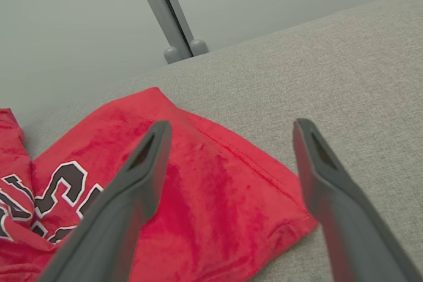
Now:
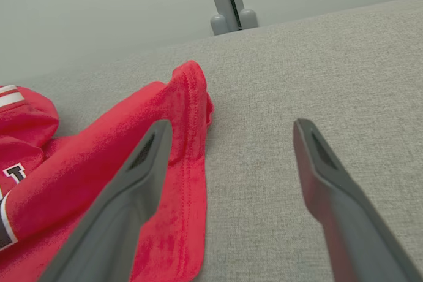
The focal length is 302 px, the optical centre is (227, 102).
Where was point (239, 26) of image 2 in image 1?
[191, 54]
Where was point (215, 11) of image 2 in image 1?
[167, 44]
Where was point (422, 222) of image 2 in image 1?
hidden
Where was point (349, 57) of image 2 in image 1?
[268, 73]
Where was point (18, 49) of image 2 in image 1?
out of view
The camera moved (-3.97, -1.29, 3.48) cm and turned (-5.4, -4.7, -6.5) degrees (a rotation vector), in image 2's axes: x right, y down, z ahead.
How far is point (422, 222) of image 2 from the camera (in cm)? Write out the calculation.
Same point in image 1: hidden, so can't triangulate
Estimated depth ≈ 16.4 cm
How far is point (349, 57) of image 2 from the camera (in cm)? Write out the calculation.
Same point in image 1: (268, 73)
Lens distortion: small
Without the rotation = (268, 73) rotated by (5.4, 4.7, 6.5) degrees = (299, 50)
Disparity in x = 299 - 349 = -50 px
Pixels from centre = 299 - 227 = 72 px
Depth = (focal length · move right - pixels from centre · move ahead) / disparity = (302 · (-3.97) - 72 · 3.48) / (-50) = (-1198.94 - 250.56) / (-50) = -1449.5 / (-50) = 29.0 cm
